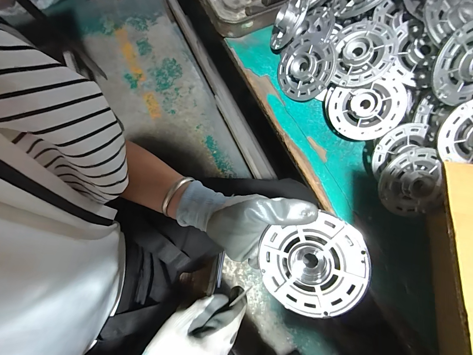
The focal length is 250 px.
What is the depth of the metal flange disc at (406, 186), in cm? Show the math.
Edges: (412, 148), (412, 216)
Actual span ≈ 10.4 cm
Apparent span = 216 - 148 = 68 px
Distance from the camera = focal length · actual span / apparent span = 250 · 10.4 / 68 = 38.2 cm
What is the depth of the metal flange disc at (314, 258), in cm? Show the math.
Edges: (258, 264), (371, 264)
Actual span ≈ 11.9 cm
Apparent span = 371 - 258 = 113 px
Distance from the camera = focal length · actual span / apparent span = 250 · 11.9 / 113 = 26.3 cm
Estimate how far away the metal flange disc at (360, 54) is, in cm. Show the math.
Edges: (331, 41), (398, 41)
Actual span ≈ 11.0 cm
Apparent span = 398 - 331 = 67 px
Distance from the camera = focal length · actual span / apparent span = 250 · 11.0 / 67 = 41.0 cm
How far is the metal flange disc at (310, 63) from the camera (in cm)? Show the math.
Edges: (307, 34), (306, 101)
Actual span ≈ 12.2 cm
Apparent span = √((307 - 306)² + (101 - 34)²) = 67 px
Distance from the camera = focal length · actual span / apparent span = 250 · 12.2 / 67 = 45.5 cm
